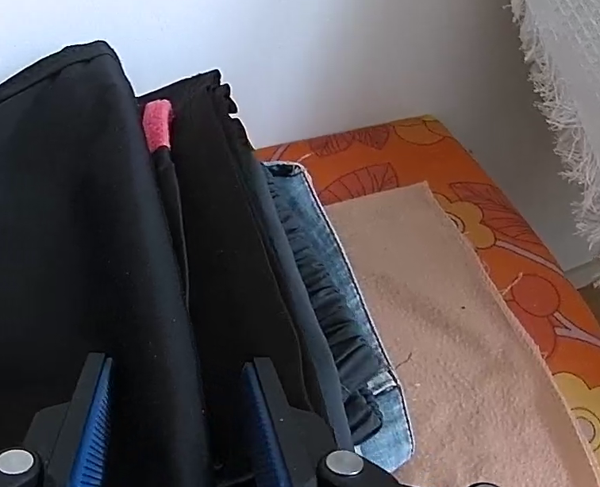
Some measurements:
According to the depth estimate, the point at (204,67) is 32.8 centimeters from the camera.
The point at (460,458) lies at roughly 21.0 centimeters from the camera.
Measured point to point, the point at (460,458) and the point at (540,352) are 8.0 centimeters apart.
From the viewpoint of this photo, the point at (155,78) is 32.1 centimeters away.
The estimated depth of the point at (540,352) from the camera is 24.8 centimeters.
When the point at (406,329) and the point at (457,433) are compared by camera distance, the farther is the point at (406,329).
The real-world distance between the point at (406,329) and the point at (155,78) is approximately 23.3 centimeters.
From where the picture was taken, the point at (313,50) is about 34.7 centimeters away.
